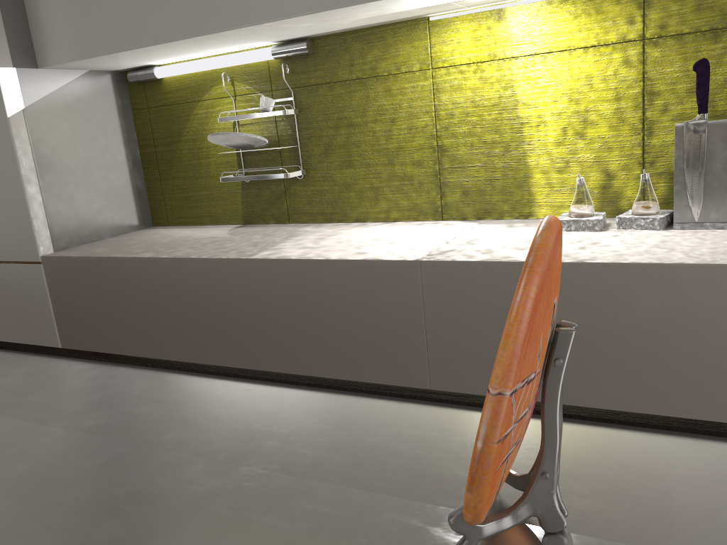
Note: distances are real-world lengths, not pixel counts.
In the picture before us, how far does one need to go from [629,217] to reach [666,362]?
388 mm

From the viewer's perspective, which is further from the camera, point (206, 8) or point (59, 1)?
point (59, 1)

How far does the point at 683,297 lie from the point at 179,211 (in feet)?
5.46

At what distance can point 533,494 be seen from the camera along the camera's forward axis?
375 mm

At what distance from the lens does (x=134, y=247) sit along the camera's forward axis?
188 centimetres

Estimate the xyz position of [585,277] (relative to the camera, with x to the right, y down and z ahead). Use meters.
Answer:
(0.42, 0.01, 1.19)

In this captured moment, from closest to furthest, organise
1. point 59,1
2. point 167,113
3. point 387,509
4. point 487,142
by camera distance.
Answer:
point 387,509 → point 487,142 → point 59,1 → point 167,113

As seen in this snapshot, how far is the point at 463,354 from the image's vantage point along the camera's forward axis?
1.34m

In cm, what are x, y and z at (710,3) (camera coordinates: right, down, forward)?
(76, -59, 137)

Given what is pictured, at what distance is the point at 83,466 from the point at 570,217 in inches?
48.8

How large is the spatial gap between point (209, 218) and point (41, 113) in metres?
0.60

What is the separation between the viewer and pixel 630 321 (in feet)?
3.84

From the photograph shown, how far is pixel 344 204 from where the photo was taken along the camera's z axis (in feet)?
6.28

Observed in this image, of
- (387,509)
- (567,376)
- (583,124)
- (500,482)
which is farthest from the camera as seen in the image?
(583,124)

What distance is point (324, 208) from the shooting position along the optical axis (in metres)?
1.95

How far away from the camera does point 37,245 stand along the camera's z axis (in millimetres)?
1895

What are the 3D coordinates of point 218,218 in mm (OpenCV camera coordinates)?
(-496, -186, 2151)

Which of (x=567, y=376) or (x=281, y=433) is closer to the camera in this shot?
(x=281, y=433)

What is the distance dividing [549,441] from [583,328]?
0.91 meters

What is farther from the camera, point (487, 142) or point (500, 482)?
point (487, 142)

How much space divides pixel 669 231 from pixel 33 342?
73.9 inches

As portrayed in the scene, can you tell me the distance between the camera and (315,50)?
5.99 ft

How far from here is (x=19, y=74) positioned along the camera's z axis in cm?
183
